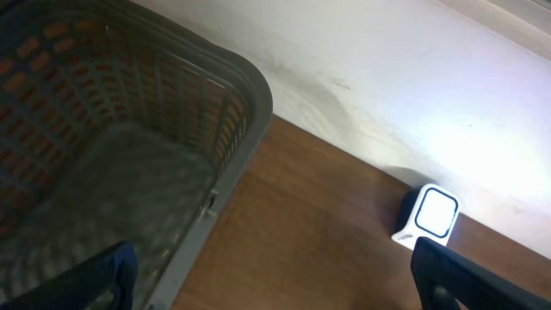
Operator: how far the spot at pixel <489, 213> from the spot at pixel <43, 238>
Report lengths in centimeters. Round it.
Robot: I'd say 85 cm.
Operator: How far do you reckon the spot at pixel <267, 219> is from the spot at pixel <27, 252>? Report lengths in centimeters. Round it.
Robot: Roughly 38 cm in a straight line.
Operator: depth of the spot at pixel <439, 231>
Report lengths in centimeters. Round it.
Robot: It's 54 cm away.
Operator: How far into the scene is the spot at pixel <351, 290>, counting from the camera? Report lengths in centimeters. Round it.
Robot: The depth is 53 cm.
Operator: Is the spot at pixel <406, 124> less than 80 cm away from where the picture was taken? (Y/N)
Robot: Y.
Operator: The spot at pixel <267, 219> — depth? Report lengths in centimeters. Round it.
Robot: The depth is 54 cm.
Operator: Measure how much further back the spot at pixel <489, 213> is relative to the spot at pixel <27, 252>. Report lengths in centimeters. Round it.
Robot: The spot at pixel <489, 213> is 20 cm farther back.
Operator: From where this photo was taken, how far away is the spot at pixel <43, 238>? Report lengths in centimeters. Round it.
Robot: 42 cm, roughly.
